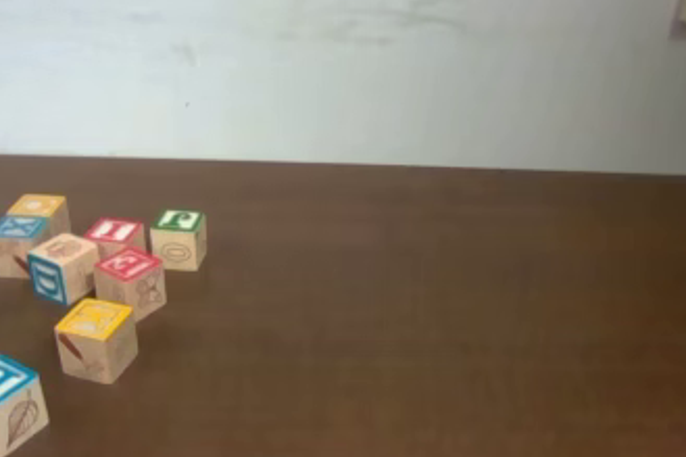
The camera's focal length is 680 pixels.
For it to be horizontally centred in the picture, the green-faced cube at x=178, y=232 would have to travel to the right.
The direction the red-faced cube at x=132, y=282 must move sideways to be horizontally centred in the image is right.
